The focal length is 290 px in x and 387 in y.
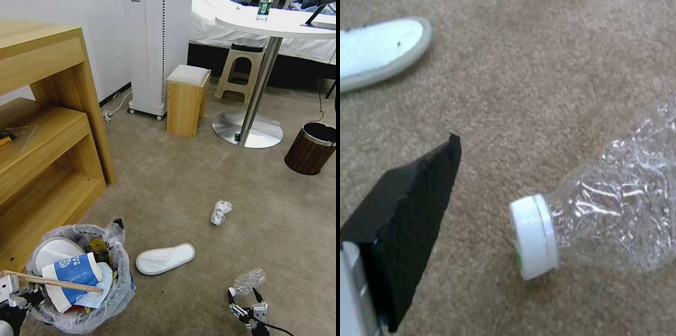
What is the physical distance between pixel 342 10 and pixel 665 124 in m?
0.440

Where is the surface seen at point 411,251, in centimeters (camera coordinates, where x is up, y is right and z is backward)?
(-1.8, -2.8, -9.2)

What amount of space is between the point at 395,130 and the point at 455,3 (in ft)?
0.654

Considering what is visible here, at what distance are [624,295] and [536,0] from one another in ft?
1.062

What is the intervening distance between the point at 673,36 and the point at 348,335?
1.172ft

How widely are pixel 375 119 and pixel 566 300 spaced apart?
0.215m

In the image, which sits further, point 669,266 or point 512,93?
point 512,93

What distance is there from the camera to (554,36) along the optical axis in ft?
1.101

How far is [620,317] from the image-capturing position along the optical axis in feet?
0.525

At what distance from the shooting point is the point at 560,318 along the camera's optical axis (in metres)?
0.165

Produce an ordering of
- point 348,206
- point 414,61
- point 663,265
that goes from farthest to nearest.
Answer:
1. point 414,61
2. point 348,206
3. point 663,265

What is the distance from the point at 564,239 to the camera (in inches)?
6.67

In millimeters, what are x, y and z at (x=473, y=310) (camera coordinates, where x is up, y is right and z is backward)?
(-62, -19, -177)

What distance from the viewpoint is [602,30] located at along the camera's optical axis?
0.331m

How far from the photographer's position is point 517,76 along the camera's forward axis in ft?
0.985

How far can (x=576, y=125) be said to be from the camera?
24.9 centimetres

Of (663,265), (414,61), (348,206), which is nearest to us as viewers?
(663,265)

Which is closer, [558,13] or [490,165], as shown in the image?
[490,165]

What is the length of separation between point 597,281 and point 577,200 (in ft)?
0.128

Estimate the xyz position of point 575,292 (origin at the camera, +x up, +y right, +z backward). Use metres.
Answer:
(-0.056, 0.041, -0.172)

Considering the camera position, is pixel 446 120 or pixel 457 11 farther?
pixel 457 11

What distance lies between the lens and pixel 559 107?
0.872 ft

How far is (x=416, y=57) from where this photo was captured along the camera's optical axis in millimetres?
318
